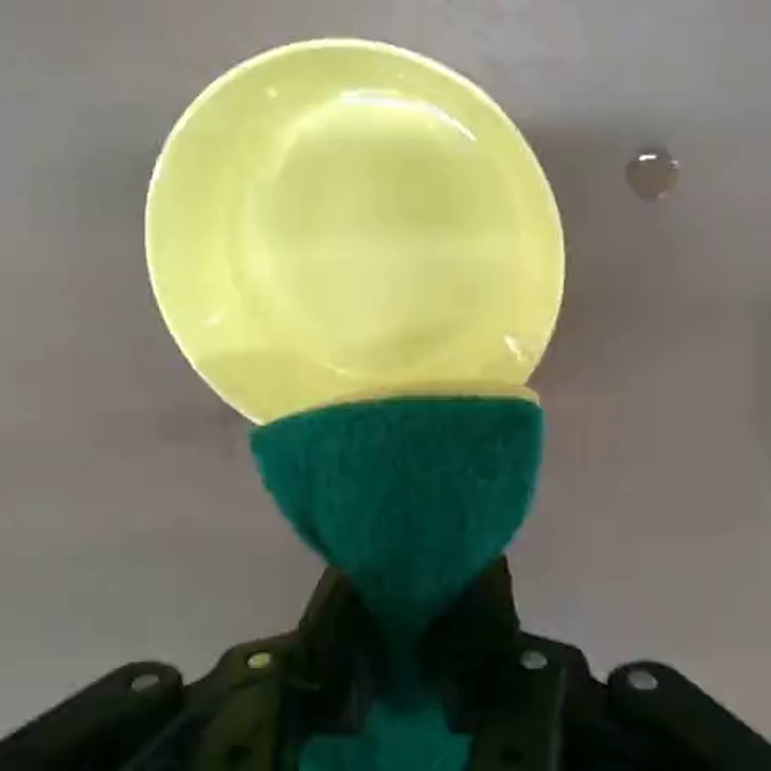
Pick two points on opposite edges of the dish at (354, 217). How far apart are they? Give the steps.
Real size ≈ 11.5 cm
Edge pixels: (149, 252), (551, 191)
Apparent size = √((551 − 149)² + (252 − 191)²) = 407 px
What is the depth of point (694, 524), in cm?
26.6
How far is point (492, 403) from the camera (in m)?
0.134
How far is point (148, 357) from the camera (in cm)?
24.0
